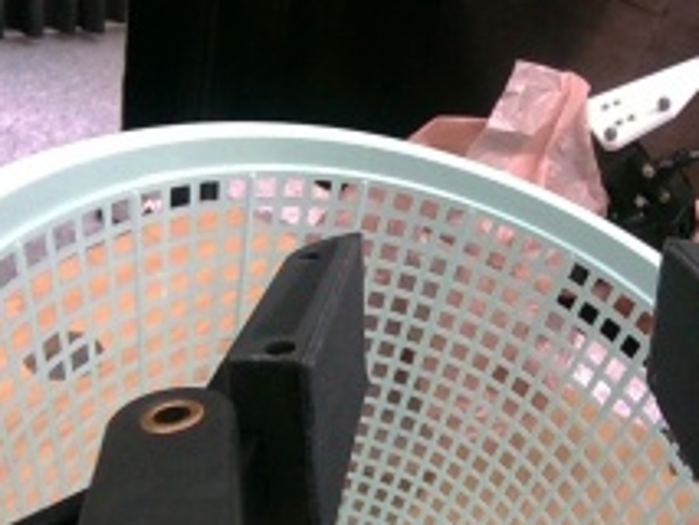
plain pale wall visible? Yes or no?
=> no
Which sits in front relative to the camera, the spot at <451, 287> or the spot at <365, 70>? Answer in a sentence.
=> Comparing the spot at <451, 287> with the spot at <365, 70>, the nearer to the camera is the spot at <451, 287>.
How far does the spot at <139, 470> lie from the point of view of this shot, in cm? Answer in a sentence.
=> From the lens, the spot at <139, 470> is about 6.5 centimeters away.
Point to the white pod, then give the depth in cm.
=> No white pod in view, so I can't say.
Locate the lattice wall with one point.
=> <44, 356>
